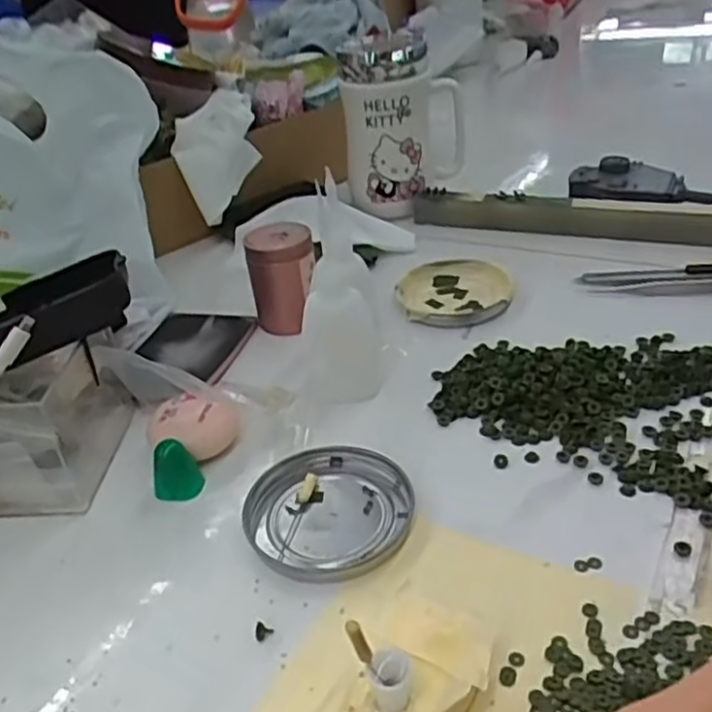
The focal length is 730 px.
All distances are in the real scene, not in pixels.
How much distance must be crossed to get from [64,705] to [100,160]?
1.208 ft

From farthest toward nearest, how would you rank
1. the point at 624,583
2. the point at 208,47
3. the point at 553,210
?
the point at 208,47 → the point at 553,210 → the point at 624,583

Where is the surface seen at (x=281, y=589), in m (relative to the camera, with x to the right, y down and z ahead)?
(-0.032, 0.101, 0.318)

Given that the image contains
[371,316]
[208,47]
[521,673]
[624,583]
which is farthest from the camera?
[208,47]

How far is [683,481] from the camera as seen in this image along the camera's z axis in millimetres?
343

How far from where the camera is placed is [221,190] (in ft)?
2.020

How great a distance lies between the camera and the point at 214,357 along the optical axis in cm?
47.9

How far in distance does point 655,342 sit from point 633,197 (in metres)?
0.181

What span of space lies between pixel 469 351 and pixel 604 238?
0.621 feet

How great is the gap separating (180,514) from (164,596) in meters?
0.052

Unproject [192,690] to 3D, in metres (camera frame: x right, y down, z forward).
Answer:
(-0.063, 0.129, 0.283)

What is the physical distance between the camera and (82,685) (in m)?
0.291

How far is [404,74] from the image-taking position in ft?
1.918

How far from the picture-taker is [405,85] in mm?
575

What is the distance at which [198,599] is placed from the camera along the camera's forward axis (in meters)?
0.319

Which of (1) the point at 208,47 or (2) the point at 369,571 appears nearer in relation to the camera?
(2) the point at 369,571

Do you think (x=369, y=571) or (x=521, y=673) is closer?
(x=521, y=673)

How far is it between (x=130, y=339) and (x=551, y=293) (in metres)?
0.297

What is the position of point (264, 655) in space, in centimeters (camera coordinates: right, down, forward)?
(-3.7, 12.0, 29.3)

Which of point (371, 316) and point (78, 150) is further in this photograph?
point (78, 150)

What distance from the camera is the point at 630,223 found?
559 millimetres

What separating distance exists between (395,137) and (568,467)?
341mm

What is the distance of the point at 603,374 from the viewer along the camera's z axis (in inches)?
16.24
